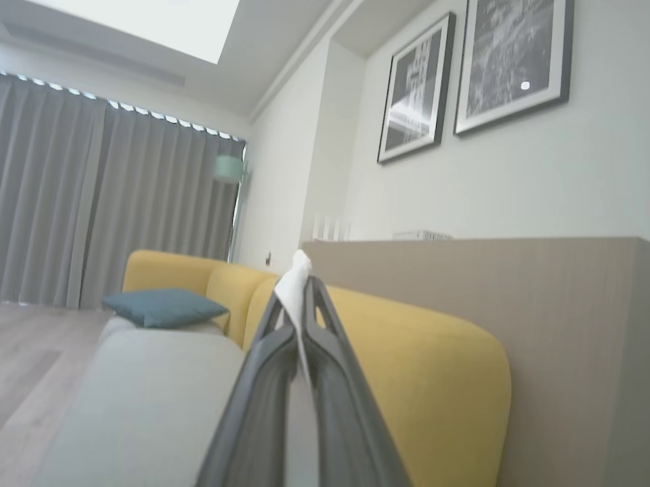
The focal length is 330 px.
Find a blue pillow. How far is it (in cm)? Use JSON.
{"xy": [157, 308], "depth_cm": 157.4}
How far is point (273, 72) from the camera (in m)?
2.86
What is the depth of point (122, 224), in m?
3.33
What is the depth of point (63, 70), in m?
3.06
